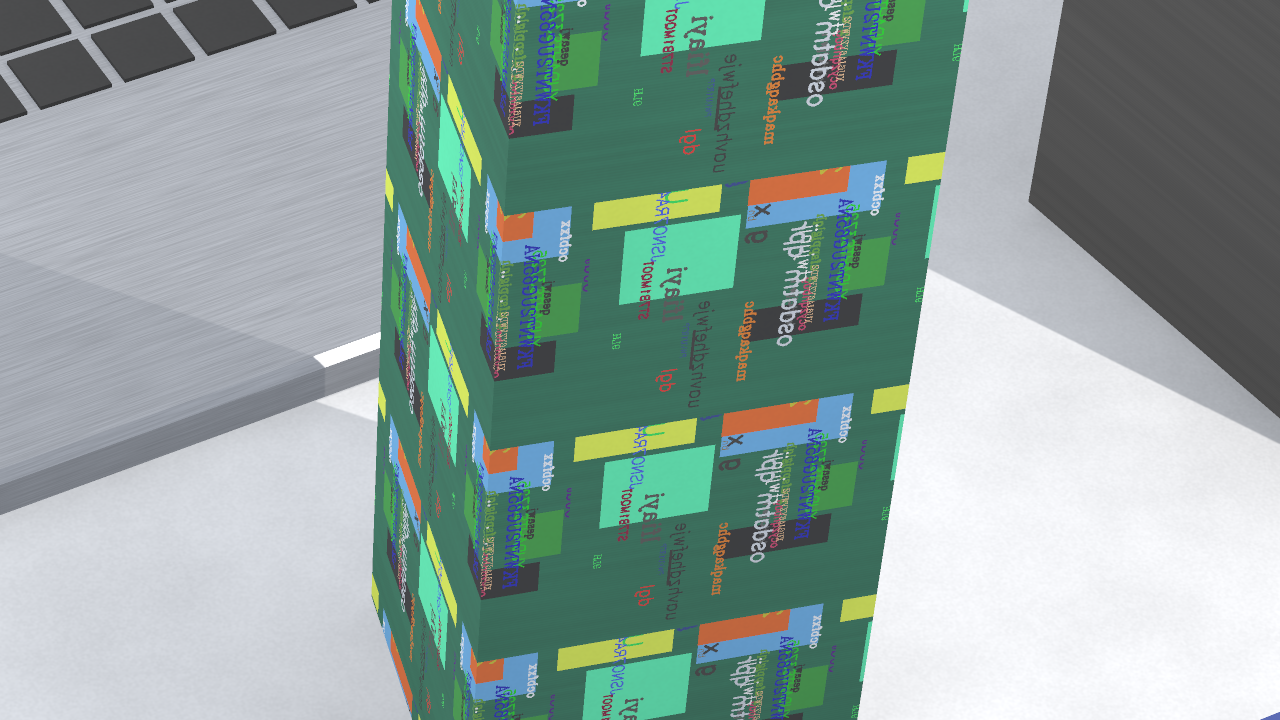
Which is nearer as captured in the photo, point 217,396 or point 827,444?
point 827,444

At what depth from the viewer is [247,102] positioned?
879mm

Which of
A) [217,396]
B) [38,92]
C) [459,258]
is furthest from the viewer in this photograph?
[38,92]

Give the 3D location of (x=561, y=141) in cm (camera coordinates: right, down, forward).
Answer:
(-1.2, -3.2, 63.5)

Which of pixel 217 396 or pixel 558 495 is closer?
pixel 558 495

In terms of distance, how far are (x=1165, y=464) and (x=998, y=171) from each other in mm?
89

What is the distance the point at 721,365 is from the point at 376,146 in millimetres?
209

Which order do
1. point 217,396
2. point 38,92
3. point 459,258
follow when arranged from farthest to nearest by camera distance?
point 38,92 → point 217,396 → point 459,258

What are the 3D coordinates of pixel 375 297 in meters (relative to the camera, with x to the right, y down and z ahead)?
(-0.052, -0.012, 0.840)

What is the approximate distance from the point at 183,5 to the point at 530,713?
9.12 inches

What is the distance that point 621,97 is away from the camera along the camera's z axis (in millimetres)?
632

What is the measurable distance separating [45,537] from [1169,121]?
232 mm

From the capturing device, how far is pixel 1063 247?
882 millimetres

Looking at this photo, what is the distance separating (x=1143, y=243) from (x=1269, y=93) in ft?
0.200

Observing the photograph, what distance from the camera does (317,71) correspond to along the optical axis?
887mm

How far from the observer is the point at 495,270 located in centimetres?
65.4

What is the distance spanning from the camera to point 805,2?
63.0cm

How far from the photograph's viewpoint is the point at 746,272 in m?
0.666

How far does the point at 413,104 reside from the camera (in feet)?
2.278

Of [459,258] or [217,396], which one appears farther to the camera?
[217,396]

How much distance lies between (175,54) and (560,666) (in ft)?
0.719

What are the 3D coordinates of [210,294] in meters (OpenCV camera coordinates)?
(-0.084, -0.013, 0.837)

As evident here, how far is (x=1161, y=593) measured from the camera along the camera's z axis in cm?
81.3
